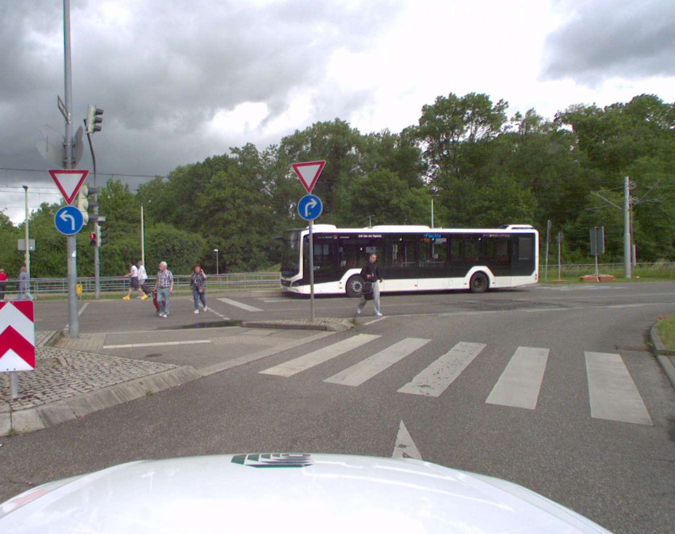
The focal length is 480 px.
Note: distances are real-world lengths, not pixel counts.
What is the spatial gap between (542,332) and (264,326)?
5.97 m

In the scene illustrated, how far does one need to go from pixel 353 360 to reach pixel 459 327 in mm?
4625

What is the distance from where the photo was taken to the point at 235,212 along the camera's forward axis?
60.4 metres

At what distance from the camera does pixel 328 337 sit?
990 centimetres

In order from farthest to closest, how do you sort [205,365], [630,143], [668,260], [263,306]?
[630,143] > [668,260] > [263,306] > [205,365]

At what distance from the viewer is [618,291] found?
23.8 metres

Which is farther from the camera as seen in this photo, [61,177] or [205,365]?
[61,177]

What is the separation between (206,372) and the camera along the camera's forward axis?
662 cm

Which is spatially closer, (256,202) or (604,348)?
(604,348)

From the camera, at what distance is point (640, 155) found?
225 ft

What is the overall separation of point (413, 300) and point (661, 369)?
466 inches

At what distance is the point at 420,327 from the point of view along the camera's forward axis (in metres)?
11.5

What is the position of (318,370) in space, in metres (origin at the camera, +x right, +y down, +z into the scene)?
(-0.33, 1.46, 7.01)

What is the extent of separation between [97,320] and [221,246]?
47624 millimetres

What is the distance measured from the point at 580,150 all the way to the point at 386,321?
69657 mm

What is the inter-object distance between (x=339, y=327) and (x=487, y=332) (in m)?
3.12

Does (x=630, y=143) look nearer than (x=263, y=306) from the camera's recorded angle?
No

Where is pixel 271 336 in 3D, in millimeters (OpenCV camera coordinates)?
(-1418, 1409, 9821)

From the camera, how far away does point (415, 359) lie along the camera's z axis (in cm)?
790

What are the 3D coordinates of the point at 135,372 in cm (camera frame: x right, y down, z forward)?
(-265, 136, 598)

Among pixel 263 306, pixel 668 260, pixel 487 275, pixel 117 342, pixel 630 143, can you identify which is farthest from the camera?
pixel 630 143

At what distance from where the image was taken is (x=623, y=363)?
7930mm

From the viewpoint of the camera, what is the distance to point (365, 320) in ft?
41.8
